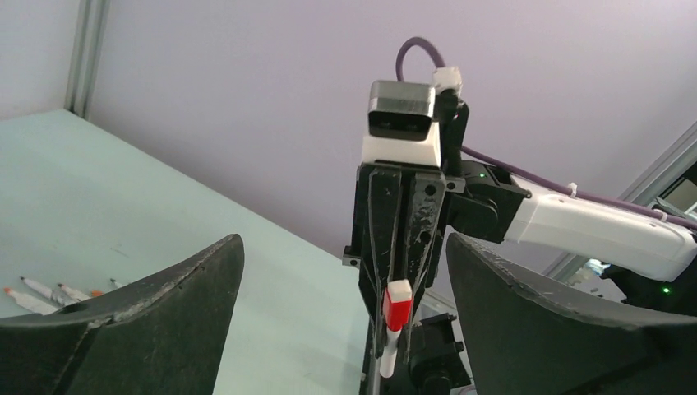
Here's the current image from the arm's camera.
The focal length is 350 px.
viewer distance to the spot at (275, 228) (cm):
71.2
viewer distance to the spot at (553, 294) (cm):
8.2
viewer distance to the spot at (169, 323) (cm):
8.6
